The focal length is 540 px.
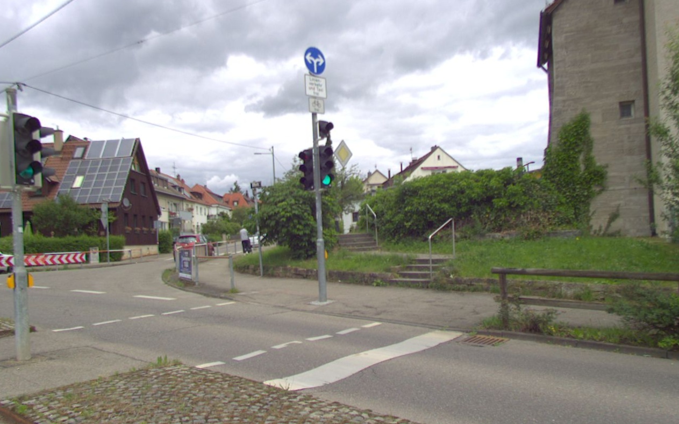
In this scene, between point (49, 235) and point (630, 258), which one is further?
point (49, 235)

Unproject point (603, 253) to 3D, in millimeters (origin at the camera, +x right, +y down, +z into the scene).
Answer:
(5952, 910, 12380)

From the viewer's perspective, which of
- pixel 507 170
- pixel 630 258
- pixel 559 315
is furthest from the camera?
pixel 507 170

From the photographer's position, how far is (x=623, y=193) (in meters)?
15.6

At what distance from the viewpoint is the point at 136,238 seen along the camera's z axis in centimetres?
4186

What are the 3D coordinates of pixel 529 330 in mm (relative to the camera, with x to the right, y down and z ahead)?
(2698, 1647, 7713)

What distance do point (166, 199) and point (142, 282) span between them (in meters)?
48.6

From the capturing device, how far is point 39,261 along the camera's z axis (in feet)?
95.0

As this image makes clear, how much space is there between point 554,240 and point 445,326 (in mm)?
7328

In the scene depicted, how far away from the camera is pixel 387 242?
665 inches

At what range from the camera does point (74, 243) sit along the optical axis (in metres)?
35.1

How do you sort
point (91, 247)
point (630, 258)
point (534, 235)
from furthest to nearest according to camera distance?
point (91, 247), point (534, 235), point (630, 258)

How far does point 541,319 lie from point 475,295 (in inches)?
110

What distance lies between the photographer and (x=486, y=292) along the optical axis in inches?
445

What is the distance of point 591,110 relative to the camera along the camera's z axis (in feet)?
52.3

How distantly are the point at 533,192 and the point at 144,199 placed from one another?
3637 centimetres

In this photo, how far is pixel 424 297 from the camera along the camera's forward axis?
11564mm

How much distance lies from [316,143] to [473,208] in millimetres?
6460

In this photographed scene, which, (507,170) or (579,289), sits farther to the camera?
(507,170)

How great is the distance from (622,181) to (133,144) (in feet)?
121

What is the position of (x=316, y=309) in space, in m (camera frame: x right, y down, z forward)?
(-0.48, 1.94, 10.88)

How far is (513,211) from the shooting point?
15.5m
